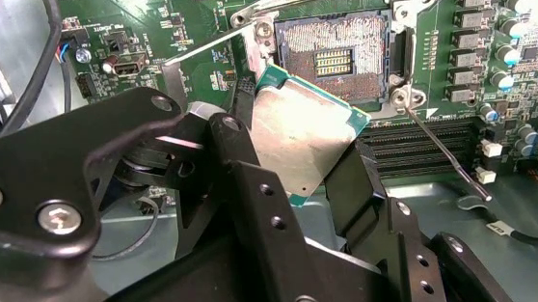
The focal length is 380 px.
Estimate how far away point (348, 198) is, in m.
0.142
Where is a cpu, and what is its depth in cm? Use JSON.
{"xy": [297, 123], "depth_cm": 14.6}
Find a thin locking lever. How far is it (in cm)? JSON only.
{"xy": [458, 168], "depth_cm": 22.9}
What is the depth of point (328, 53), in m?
0.202
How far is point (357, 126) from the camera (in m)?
0.149
